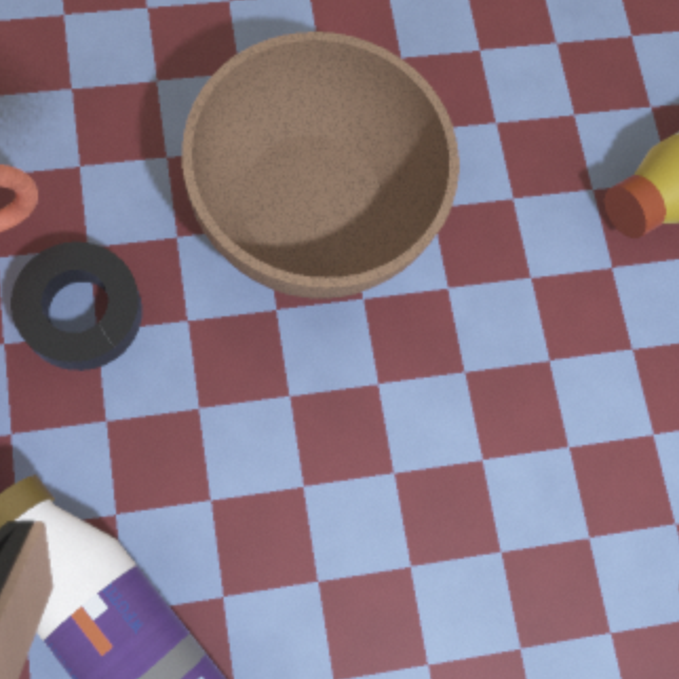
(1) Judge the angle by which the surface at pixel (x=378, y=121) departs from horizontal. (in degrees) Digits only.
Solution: 56
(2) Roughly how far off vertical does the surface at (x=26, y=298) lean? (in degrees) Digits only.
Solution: 90
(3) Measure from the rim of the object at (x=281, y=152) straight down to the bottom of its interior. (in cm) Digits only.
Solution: 5
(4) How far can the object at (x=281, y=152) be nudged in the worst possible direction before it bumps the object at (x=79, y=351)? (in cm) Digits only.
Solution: 4
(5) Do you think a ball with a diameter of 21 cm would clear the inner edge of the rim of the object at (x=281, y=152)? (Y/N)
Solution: N
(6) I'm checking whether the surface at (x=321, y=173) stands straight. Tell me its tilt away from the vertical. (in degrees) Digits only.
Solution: 90
